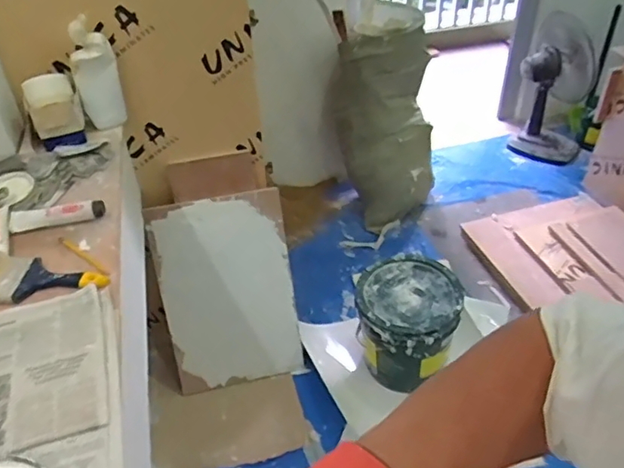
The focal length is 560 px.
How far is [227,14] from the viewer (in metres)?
1.372

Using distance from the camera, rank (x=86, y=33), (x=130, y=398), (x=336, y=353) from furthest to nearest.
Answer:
1. (x=336, y=353)
2. (x=86, y=33)
3. (x=130, y=398)

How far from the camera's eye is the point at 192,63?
1445 mm

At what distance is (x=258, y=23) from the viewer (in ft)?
7.471

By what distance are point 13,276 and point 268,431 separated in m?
0.984

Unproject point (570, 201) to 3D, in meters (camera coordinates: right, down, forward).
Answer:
(1.156, -0.143, 2.494)

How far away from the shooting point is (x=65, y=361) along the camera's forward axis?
2.707ft

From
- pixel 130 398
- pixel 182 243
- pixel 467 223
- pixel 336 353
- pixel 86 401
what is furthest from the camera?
pixel 467 223

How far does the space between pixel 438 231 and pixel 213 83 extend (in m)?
1.316

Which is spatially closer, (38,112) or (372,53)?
(38,112)

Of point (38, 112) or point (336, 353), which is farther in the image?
point (336, 353)

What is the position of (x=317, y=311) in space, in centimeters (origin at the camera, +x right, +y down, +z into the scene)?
(1.9, 28.7, 206.9)

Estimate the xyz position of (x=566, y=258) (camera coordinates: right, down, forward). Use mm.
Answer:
(962, 93, 2112)

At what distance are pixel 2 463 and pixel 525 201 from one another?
241.3cm

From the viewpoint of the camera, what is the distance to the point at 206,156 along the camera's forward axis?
5.312ft

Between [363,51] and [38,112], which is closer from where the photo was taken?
[38,112]

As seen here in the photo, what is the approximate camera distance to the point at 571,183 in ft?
8.839

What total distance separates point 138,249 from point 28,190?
10.89 inches

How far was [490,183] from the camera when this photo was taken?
2.769m

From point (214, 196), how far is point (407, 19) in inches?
42.59

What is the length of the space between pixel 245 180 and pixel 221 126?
17.2 cm

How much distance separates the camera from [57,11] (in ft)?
4.219

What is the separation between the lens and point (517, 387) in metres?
0.355
